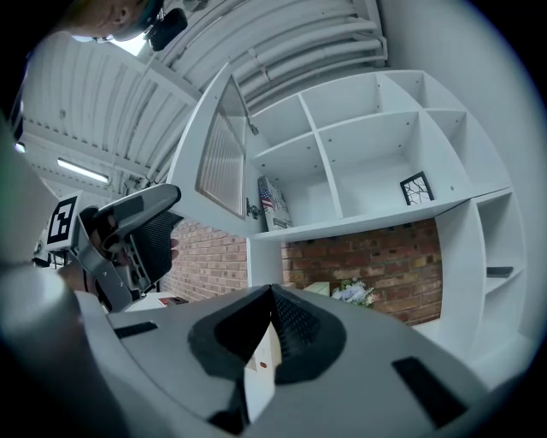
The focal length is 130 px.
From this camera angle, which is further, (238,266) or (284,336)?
(238,266)

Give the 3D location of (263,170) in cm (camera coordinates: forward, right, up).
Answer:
(55.8, -4.5, 22.2)

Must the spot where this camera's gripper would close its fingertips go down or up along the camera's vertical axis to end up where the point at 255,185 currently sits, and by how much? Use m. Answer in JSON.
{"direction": "up", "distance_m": 0.192}

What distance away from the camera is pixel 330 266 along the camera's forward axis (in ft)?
1.768

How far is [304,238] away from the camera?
49.4 cm

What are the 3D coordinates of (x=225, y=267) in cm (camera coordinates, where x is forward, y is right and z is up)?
(83.9, -33.8, -32.9)

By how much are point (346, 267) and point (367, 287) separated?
126mm

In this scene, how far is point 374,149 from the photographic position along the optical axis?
0.416m

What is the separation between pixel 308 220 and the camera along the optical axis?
572 mm

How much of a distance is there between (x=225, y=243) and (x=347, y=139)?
91.6cm

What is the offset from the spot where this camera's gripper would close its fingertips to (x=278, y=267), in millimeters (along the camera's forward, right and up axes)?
(434, 26, -152)

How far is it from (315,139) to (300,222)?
349 mm

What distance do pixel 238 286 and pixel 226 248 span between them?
26.8cm

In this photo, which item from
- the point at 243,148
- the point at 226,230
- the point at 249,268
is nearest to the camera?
the point at 226,230

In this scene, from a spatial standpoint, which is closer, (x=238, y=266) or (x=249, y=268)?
(x=249, y=268)

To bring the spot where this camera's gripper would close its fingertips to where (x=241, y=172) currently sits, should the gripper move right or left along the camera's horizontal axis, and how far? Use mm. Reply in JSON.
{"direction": "left", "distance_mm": 106}

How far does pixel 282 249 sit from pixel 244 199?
361 millimetres

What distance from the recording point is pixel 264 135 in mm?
680

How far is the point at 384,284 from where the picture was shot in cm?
41.0

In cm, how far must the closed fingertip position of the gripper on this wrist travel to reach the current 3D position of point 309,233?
31.0

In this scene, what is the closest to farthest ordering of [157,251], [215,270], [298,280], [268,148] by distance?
[157,251]
[298,280]
[268,148]
[215,270]

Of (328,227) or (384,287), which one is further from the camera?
(384,287)

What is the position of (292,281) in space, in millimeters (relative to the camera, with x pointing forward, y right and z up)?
(606, 95, -309)

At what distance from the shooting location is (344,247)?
20.67 inches

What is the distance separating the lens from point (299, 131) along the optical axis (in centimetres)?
66.0

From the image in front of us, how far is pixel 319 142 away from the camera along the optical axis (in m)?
0.362

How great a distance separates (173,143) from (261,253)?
5.713ft
